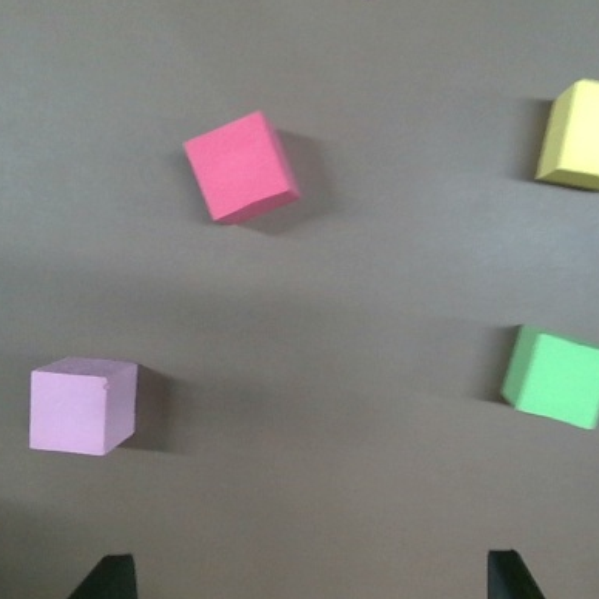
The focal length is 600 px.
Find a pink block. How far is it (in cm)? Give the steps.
Pixel: (241, 165)
Edge pixels: (201, 186), (282, 153)
Size in the image = √((282 - 201)² + (186 - 153)²) = 87 px
Actual size ≈ 6.3 cm
Depth = focal length · actual size / size in the image = 600 · 6.3 / 87 = 43.4 cm
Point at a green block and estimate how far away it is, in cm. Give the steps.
Pixel: (559, 377)
Edge pixels: (547, 415), (570, 338)
Size in the image = √((570 - 547)² + (415 - 338)²) = 80 px
Actual size ≈ 6.0 cm
Depth = focal length · actual size / size in the image = 600 · 6.0 / 80 = 45.0 cm
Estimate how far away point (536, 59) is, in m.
0.461
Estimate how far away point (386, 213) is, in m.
0.483
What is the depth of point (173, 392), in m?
0.512
